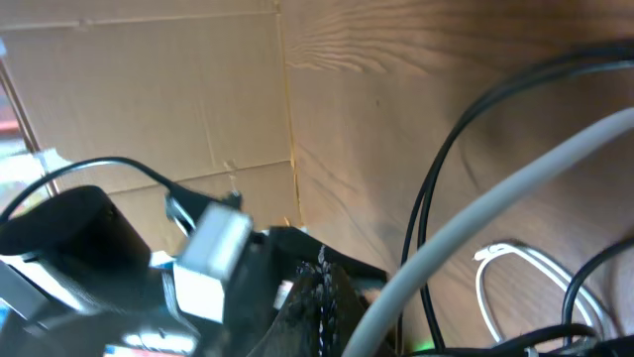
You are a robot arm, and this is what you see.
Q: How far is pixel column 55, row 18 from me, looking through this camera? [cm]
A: Around 66.3 centimeters.
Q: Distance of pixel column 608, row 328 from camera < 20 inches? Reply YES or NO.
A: YES.
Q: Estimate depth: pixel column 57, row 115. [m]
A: Depth: 0.716 meters.
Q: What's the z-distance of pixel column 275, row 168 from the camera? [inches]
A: It's 35.9 inches away.
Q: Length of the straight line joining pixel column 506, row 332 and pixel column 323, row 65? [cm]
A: The distance is about 45.3 centimeters.
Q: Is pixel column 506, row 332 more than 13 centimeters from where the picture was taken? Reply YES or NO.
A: YES.
